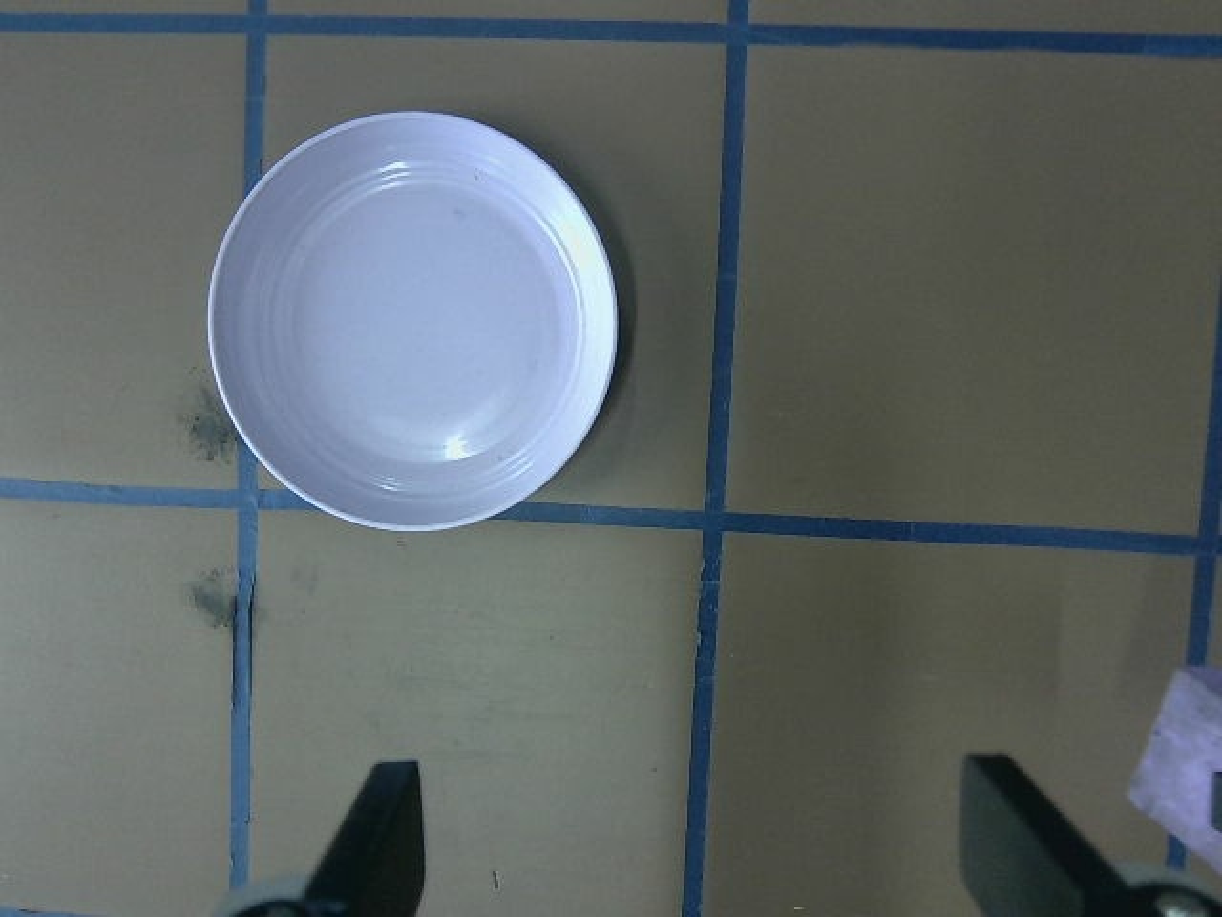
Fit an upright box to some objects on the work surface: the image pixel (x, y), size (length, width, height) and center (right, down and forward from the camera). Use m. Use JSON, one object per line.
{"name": "white plate", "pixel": [413, 323], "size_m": [0.191, 0.189, 0.023], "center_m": [-0.095, -0.065, 0.431]}

